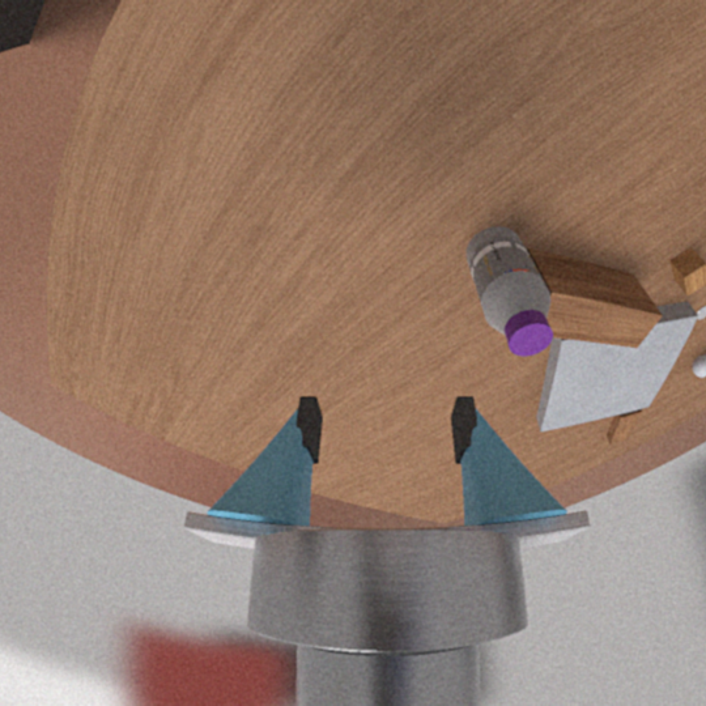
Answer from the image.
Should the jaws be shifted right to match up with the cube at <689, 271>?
Yes
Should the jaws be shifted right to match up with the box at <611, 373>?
Yes
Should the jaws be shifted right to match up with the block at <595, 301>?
Yes
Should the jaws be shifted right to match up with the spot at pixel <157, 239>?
No
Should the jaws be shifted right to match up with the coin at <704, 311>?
Yes
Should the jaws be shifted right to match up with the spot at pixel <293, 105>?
No
